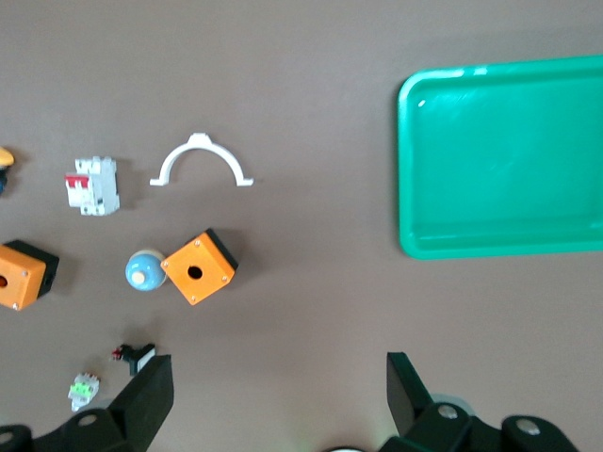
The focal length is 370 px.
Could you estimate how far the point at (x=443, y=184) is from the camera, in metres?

0.535 m

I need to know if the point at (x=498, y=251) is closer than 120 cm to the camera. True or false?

true

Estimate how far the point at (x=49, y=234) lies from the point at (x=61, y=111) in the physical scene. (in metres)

0.198 m

